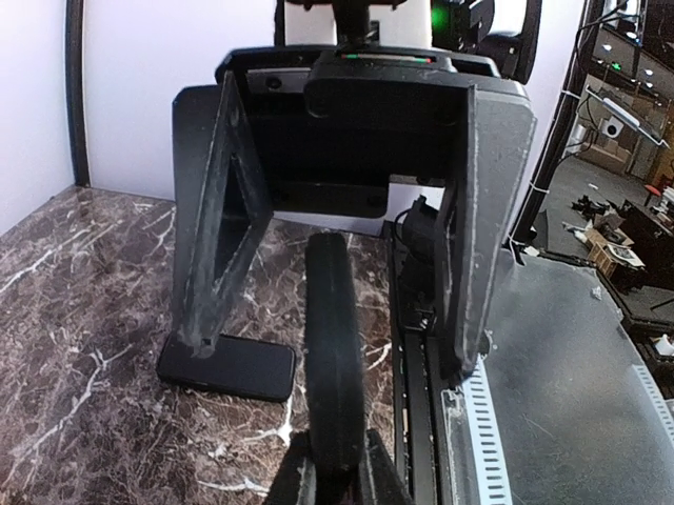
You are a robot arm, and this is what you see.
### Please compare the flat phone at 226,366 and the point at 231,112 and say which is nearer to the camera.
point at 231,112

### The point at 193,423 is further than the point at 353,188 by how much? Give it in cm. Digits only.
17.3

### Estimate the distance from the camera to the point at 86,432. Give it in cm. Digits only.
27.1

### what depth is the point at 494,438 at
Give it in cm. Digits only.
34.0

